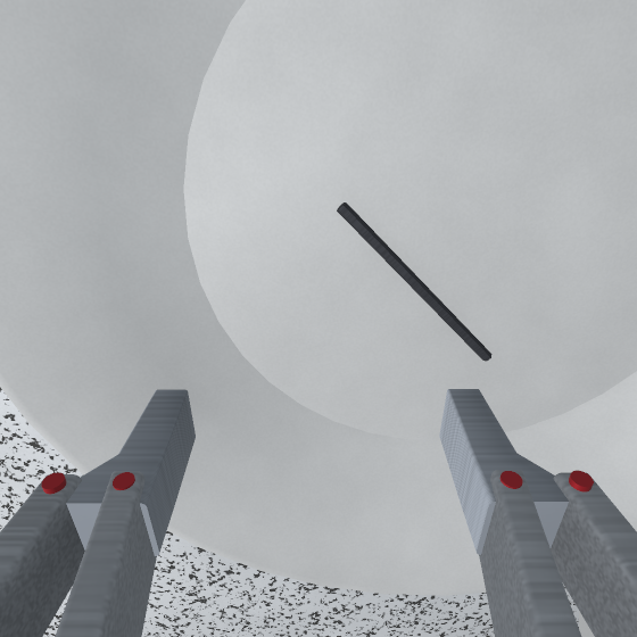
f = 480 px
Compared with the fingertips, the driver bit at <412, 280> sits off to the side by 2.7 centimetres to the right.
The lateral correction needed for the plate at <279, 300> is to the left.
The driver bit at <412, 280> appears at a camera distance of 13.5 centimetres.
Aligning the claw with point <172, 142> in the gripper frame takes 3.6 centimetres to the left and 7.2 centimetres up.
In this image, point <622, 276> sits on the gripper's right.
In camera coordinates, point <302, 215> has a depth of 12.8 centimetres.
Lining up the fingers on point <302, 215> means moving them 0.4 centimetres to the left and 5.3 centimetres up.
